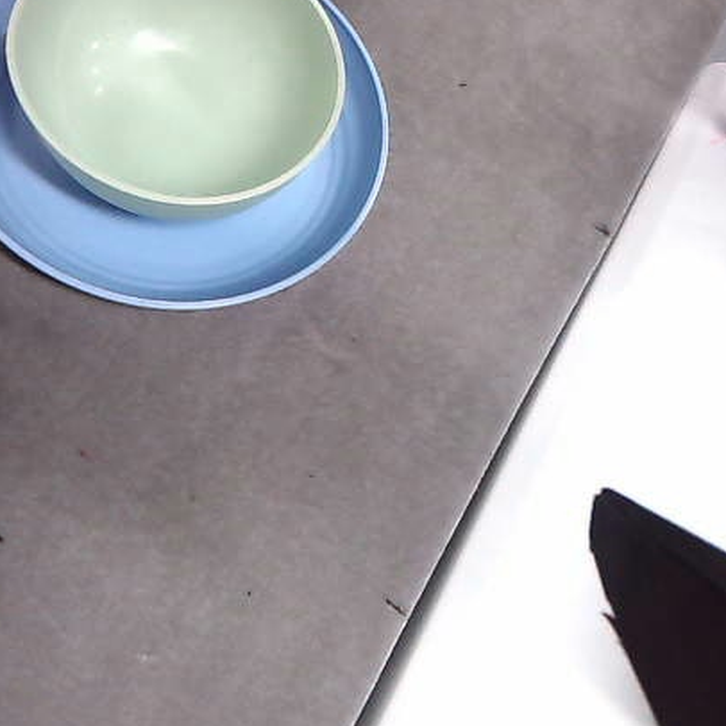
Direction to move the gripper sideways, toward the green bowl at column 176, row 61: left.
To align with the gripper, the blue plate at column 108, row 253 must be shifted in the image frame to the right.
Along the image's vertical axis, the blue plate at column 108, row 253 is displaced from the green bowl at column 176, row 61 in this direction: down.
